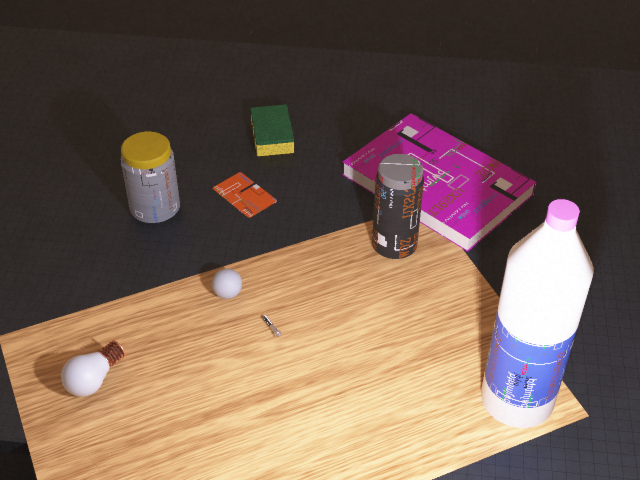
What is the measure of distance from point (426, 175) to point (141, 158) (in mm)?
411

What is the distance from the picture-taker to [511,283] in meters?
1.014

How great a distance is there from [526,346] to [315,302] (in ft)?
1.085

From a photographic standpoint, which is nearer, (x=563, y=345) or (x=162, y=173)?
(x=563, y=345)

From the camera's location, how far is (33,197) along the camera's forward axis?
1.430 m

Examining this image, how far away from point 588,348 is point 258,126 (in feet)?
1.954

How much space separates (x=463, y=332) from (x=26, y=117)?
78.5 centimetres

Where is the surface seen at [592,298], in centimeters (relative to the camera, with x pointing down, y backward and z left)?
(7.7, -129.5, -36.0)

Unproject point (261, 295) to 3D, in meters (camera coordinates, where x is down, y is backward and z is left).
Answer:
(0.073, -1.296, 0.077)

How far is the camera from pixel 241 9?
9.930ft

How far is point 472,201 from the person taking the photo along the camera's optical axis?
138.9cm

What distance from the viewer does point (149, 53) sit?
1.687m

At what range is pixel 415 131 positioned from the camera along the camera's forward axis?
1.499 m

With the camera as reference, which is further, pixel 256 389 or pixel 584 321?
pixel 584 321

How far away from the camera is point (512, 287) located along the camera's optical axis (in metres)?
1.015

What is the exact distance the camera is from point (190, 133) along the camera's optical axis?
5.035 feet

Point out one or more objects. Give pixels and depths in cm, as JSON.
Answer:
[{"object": "book", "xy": [451, 180], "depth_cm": 142.0}, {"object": "jar", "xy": [397, 206], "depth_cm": 126.6}]

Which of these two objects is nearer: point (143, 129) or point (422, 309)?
point (422, 309)
